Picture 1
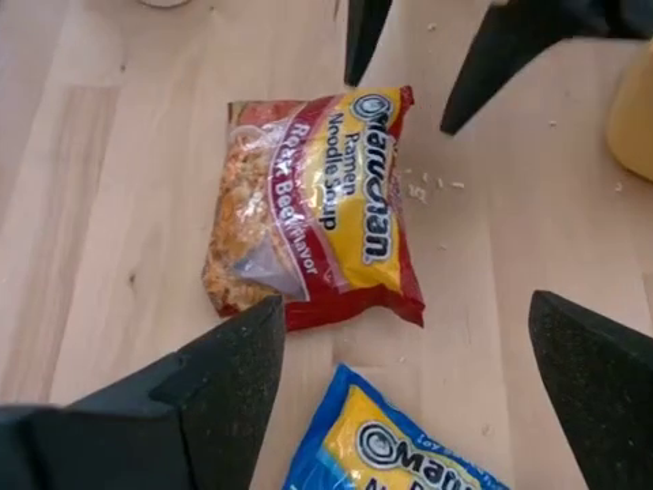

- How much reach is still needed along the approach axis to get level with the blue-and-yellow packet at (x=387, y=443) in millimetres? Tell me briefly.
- That'd be 59 mm.
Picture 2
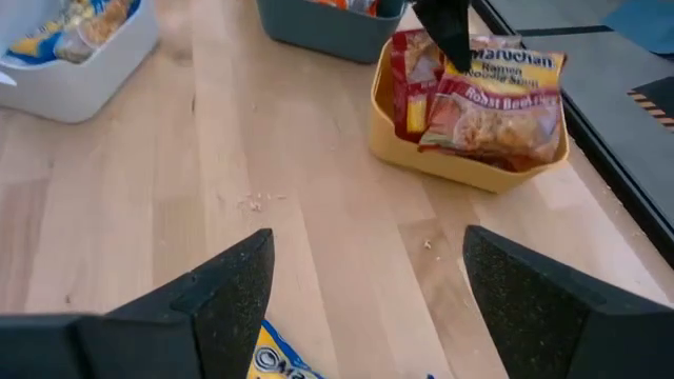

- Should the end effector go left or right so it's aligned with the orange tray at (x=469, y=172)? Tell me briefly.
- It's right for the orange tray at (x=469, y=172).
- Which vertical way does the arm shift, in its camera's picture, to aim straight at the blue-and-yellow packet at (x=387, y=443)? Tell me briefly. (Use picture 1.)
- Move the hand down.
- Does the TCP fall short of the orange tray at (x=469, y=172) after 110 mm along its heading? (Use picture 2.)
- yes
